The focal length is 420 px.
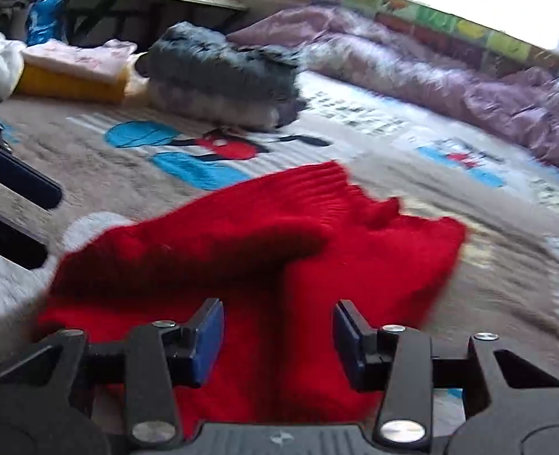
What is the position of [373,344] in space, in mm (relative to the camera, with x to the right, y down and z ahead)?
(23, 29, 99)

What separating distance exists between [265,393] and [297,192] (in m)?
0.203

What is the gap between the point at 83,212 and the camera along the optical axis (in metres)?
0.327

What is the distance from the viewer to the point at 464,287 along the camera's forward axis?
0.369 metres

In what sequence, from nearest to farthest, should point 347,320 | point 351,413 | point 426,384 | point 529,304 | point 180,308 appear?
point 426,384 → point 347,320 → point 351,413 → point 180,308 → point 529,304

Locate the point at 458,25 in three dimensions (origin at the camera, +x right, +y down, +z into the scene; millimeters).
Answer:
(808, -900, 1625)

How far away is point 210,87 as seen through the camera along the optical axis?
0.614 meters

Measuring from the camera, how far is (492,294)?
36.8 centimetres

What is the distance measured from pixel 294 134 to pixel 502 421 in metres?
0.651

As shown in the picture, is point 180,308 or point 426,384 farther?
point 180,308

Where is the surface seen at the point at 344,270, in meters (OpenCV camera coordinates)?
(0.045, 0.029, 0.286)

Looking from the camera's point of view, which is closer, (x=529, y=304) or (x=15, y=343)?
(x=15, y=343)

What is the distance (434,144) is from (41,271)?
887mm

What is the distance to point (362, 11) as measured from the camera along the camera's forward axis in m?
1.798

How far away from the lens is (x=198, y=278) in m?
0.262

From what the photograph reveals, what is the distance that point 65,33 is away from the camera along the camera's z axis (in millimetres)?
1411

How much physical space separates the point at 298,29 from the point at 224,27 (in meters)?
0.649

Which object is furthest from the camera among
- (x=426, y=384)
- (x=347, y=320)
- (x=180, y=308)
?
(x=180, y=308)

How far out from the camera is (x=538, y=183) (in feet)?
2.870

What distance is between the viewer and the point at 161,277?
0.251 m

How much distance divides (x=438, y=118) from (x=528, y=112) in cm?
41.0

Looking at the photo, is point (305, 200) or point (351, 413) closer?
point (351, 413)

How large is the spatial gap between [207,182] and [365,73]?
1.287 meters
